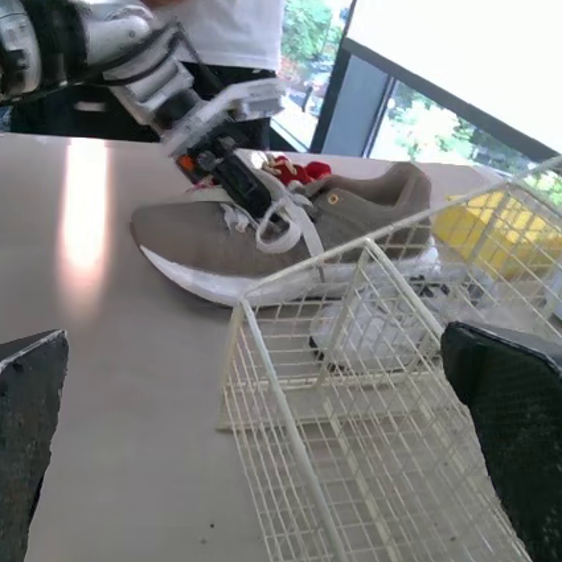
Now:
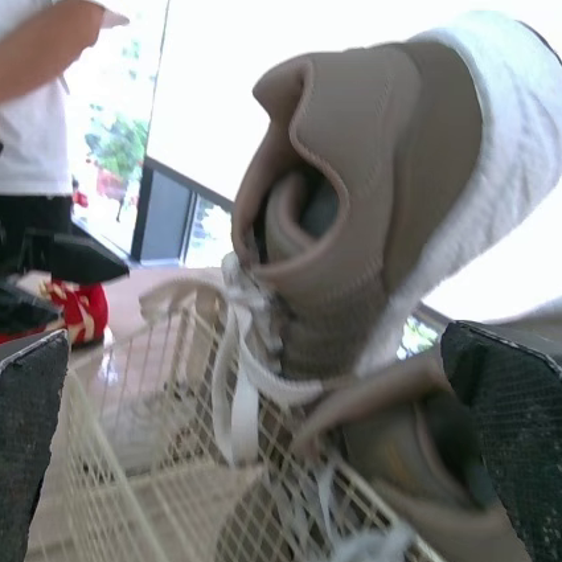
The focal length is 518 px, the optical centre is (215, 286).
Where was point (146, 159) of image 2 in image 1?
[344, 42]
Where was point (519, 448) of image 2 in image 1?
on the gripper
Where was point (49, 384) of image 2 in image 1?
on the gripper
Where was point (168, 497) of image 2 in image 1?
[420, 401]
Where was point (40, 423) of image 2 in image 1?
on the gripper
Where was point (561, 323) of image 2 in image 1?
out of view
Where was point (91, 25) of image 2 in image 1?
out of view
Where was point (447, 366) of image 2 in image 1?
on the gripper
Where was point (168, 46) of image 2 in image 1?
out of view
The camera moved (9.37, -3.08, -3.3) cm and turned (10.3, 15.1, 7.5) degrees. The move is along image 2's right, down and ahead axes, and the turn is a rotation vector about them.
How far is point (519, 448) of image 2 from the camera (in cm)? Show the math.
Same point in image 1: it moves with the camera, so can't triangulate
Depth ≈ 7.9 cm
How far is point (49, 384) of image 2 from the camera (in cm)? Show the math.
Same point in image 1: it moves with the camera, so can't triangulate
Depth ≈ 9.2 cm
